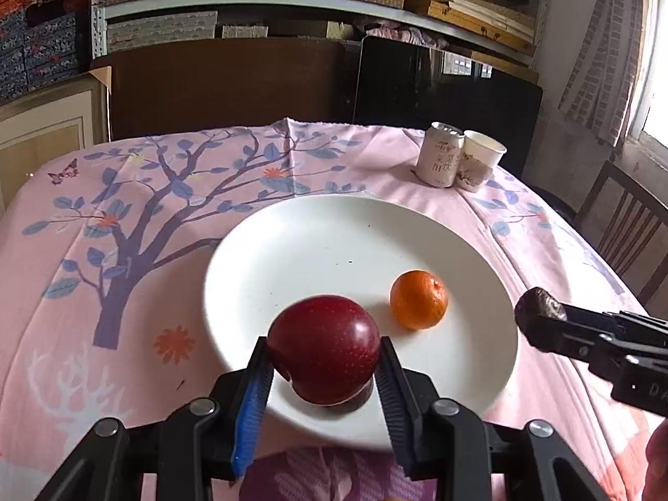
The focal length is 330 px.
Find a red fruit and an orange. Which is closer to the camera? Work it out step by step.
Red fruit: at (322, 341), depth ≈ 10.3 cm
Orange: at (416, 296), depth ≈ 23.1 cm
Comparison: 10.3 < 23.1
Closer to the camera: red fruit
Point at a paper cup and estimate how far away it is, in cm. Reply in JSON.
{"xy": [481, 151], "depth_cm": 42.3}
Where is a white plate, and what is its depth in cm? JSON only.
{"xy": [349, 246], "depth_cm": 31.7}
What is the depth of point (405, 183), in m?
0.45
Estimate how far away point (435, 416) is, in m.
0.07
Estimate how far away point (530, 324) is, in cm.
14.9
